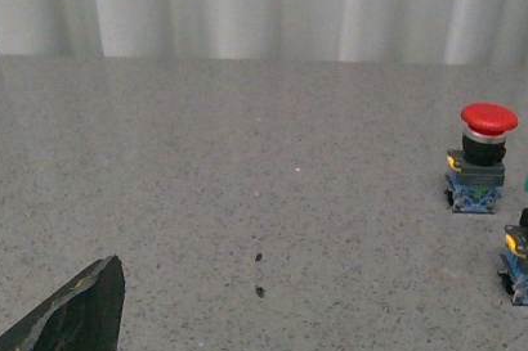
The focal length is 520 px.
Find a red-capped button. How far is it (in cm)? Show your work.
Location: (491, 120)
Opposite edges: (464, 119), (517, 119)
Size in pixels = 517 - 464 = 53 px
Actual size ~ 3.5 cm
Distance = focal length * actual size / size in pixels = 520 * 3.5 / 53 = 34.3 cm
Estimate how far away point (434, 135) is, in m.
0.50
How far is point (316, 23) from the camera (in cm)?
67.9
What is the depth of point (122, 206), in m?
0.39
